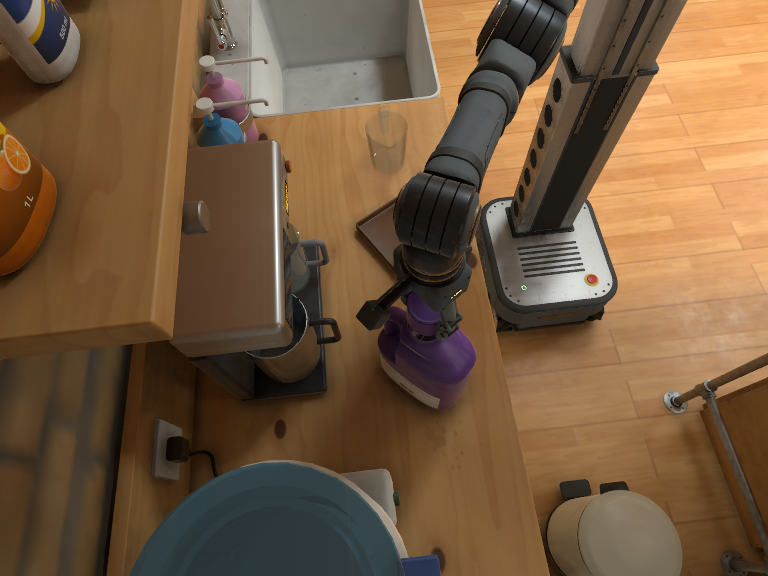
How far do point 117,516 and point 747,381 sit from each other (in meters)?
1.98

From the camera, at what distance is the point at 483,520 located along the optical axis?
0.82 m

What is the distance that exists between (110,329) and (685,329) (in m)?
2.01

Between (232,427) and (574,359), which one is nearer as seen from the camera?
(232,427)

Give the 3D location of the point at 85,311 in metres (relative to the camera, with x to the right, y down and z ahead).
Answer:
(-0.214, 0.017, 0.360)

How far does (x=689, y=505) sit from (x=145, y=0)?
192.2 centimetres

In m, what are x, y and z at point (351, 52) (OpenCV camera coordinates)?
(-0.113, -0.816, 1.737)

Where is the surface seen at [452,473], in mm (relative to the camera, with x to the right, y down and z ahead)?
(117, 317, 857)

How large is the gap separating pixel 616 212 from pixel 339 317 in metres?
1.58

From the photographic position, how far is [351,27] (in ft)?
5.44

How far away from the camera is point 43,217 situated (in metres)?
0.38

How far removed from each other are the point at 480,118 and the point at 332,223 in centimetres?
61.6

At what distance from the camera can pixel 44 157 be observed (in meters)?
0.42

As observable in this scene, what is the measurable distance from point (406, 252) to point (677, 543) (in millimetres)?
1240

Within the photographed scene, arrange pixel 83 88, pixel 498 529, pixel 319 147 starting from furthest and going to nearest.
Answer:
pixel 319 147 → pixel 498 529 → pixel 83 88

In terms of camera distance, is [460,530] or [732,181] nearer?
[460,530]

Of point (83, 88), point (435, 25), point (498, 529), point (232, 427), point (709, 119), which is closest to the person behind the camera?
point (83, 88)

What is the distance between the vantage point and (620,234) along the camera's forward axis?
2052mm

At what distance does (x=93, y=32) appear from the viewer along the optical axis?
49.1 centimetres

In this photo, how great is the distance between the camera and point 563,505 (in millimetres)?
1558

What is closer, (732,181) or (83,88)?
(83,88)

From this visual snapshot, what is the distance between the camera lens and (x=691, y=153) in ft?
7.26

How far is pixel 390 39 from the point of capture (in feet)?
5.61
